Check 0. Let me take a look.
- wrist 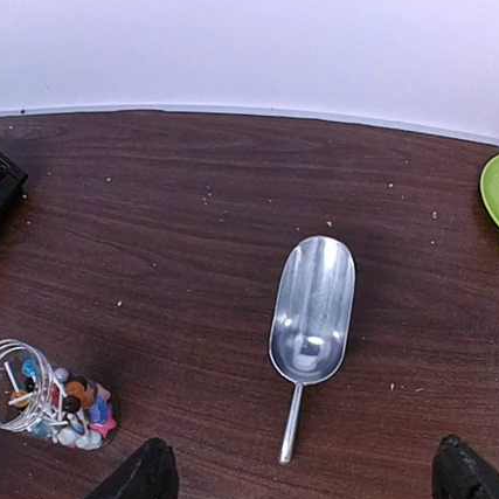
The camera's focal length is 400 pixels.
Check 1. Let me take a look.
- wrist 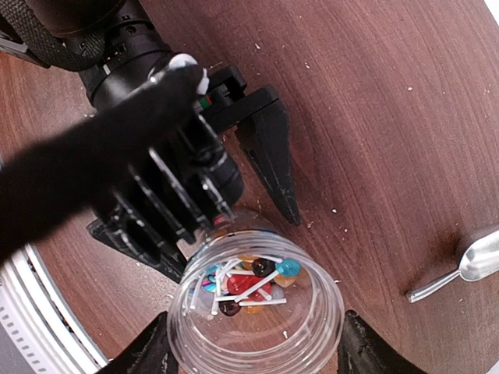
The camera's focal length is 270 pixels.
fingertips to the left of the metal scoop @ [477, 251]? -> Yes
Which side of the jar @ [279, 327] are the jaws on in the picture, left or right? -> Left
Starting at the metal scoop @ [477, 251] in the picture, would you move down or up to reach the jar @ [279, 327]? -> Down
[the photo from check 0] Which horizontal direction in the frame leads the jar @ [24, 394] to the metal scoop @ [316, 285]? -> Right
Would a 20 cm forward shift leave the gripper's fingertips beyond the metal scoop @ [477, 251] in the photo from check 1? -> Yes
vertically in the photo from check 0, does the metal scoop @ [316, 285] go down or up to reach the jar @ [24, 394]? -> Down
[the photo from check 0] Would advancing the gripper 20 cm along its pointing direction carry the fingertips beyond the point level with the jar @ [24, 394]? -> Yes
